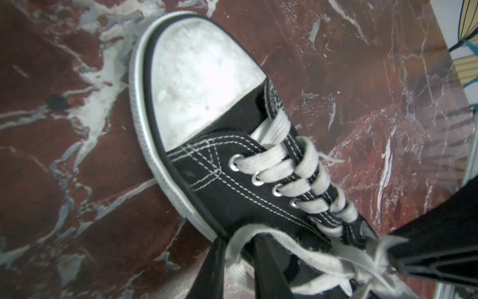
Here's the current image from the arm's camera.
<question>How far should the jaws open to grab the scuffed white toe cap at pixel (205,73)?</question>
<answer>5.3 cm</answer>
